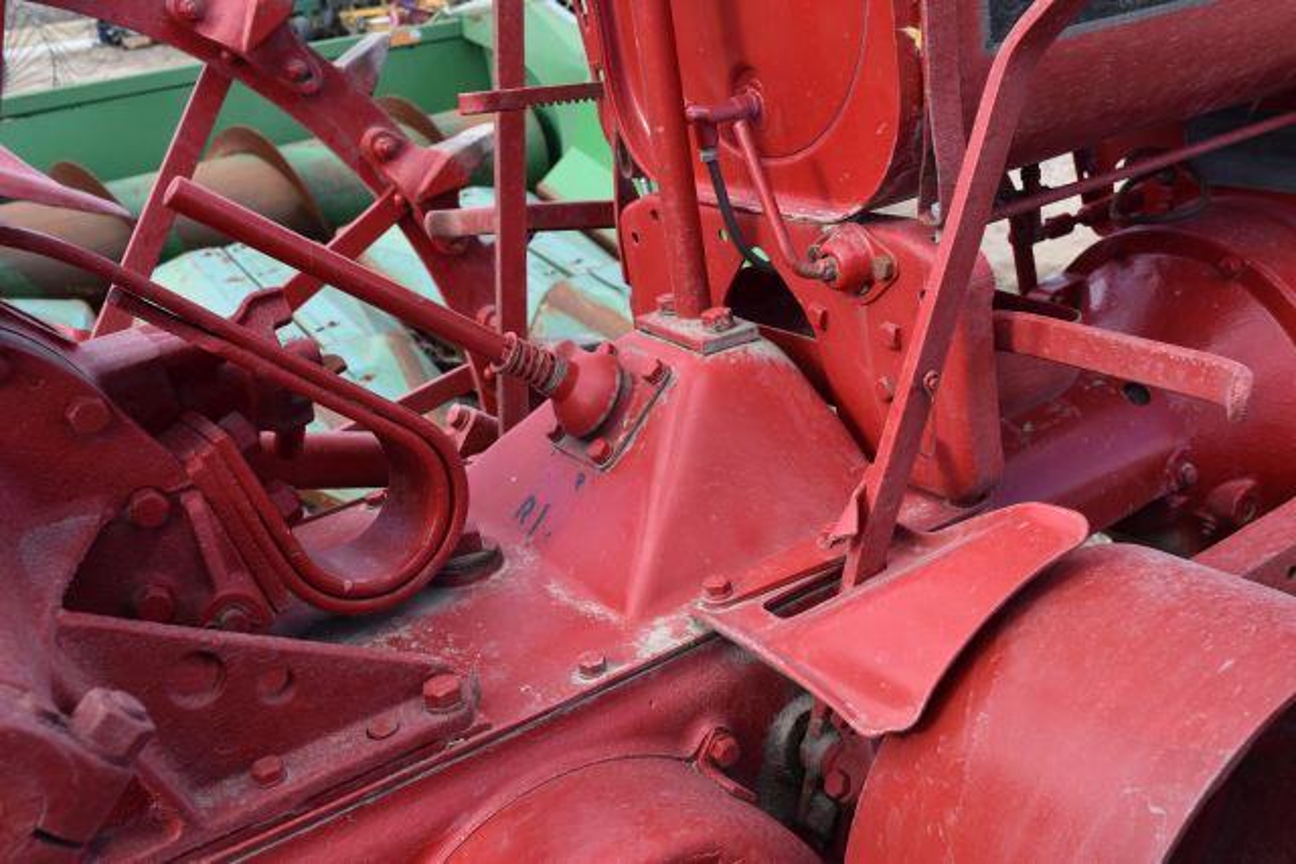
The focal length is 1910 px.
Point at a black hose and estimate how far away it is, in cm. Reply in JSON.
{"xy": [727, 211], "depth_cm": 140.6}
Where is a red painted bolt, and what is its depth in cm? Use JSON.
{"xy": [112, 723], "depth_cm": 94.9}
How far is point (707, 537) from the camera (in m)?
1.29
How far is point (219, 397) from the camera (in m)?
1.23
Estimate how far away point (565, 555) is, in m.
1.33
